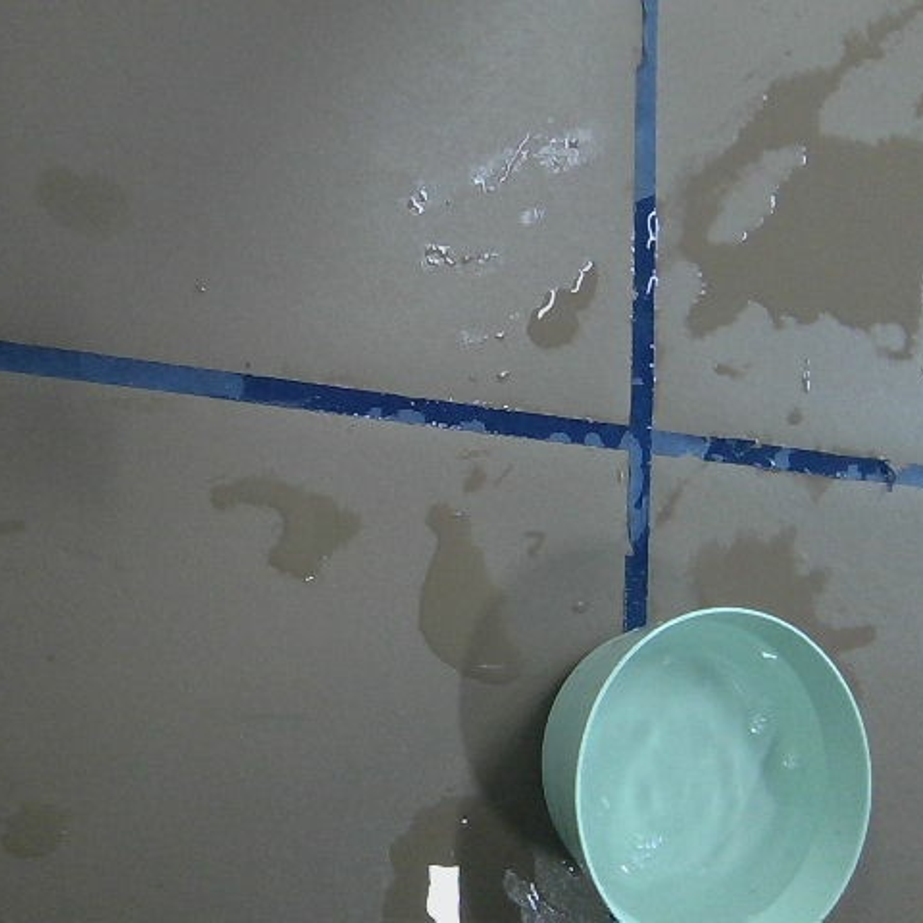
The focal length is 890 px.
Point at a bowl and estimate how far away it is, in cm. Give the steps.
Location: (706, 760)
Opposite edges: (543, 765), (870, 765)
Apparent span = 870 - 543 = 327 px
Real span: about 12.0 cm
Depth = focal length * real span / apparent span = 890 * 12.0 / 327 = 32.7 cm
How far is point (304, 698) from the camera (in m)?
0.31
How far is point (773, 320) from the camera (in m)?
0.38
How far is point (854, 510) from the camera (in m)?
0.38
